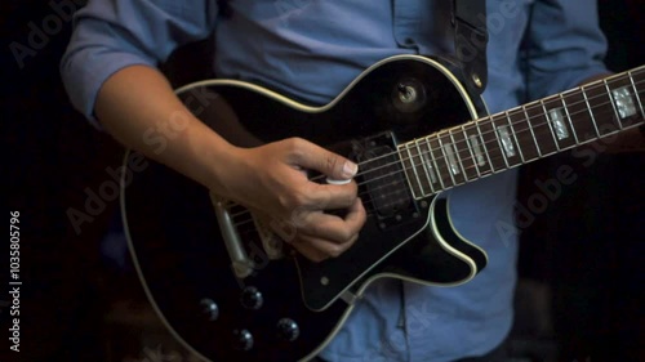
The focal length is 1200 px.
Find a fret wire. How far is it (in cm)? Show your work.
Pixel: (425, 166)
Edges: (417, 139), (432, 192)
Apparent size = √((432 − 417)² + (192 − 139)²) = 55 px
Physical size ≈ 5.5 cm
Distance from the camera = focal length × physical size / apparent size = 1200 × 5.5 / 55 = 120.0 cm
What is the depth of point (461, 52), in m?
1.201
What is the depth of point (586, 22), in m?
1.296
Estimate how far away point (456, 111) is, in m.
1.186
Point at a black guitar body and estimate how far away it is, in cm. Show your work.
Pixel: (292, 280)
Edges: (155, 305), (477, 107)
Apparent size = √((477 − 155)² + (305 − 107)²) = 378 px
Physical size ≈ 39.6 cm
Distance from the camera = focal length × physical size / apparent size = 1200 × 39.6 / 378 = 125.7 cm
